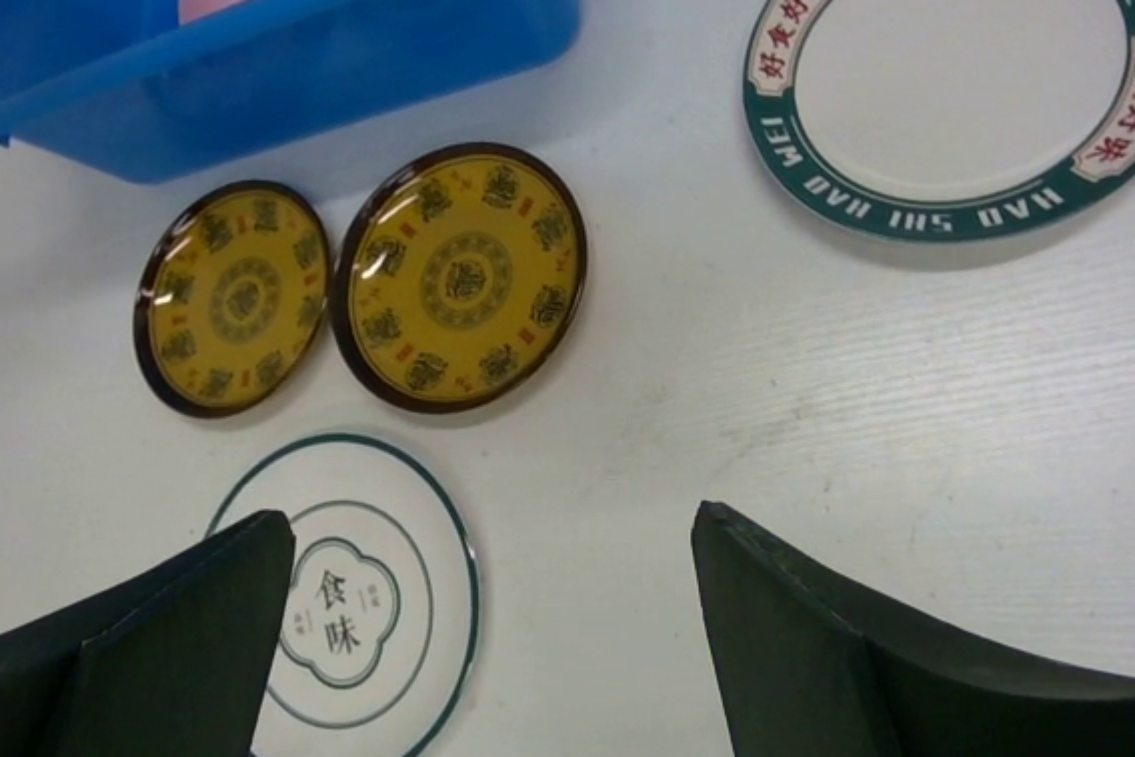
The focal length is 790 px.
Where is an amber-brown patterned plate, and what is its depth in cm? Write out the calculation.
Pixel: (463, 259)
Edges: (459, 147), (459, 409)
Size in pixels = 409 - 147 = 262 px
Actual size ~ 14.6 cm
Distance = focal length * actual size / size in pixels = 790 * 14.6 / 262 = 44.0 cm
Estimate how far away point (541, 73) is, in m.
0.44
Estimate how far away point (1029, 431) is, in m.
0.32
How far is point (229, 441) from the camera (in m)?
0.47
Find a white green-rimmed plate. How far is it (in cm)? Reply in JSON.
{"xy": [379, 635], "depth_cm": 41.0}
